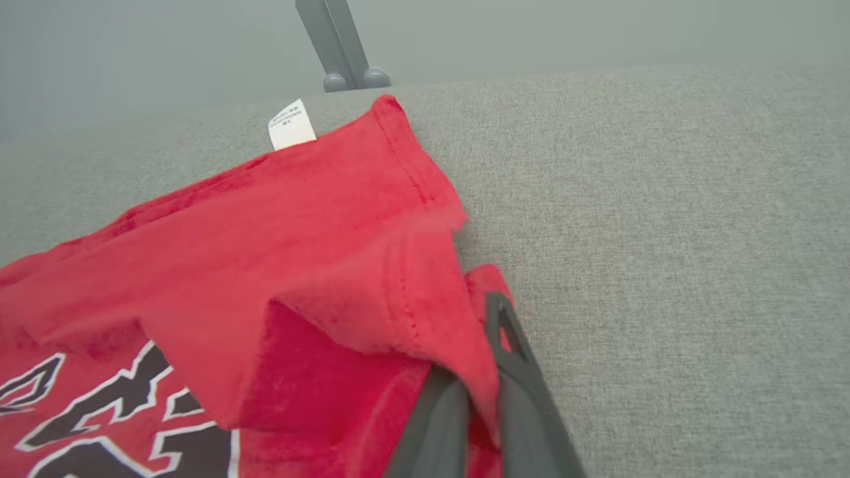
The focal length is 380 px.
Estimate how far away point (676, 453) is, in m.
0.127
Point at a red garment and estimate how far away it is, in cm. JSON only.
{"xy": [199, 440], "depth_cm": 13.3}
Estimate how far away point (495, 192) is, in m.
0.205
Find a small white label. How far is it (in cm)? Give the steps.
Position in the image: (291, 129)
Edges: (268, 132), (308, 118)
Span in pixels = √((308 - 268)² + (132 - 118)²) = 42 px
True span ≈ 2.6 cm
Distance from the camera = focal length · true span / span in pixels = 380 · 2.6 / 42 = 23.5 cm
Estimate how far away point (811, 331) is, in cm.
14.4
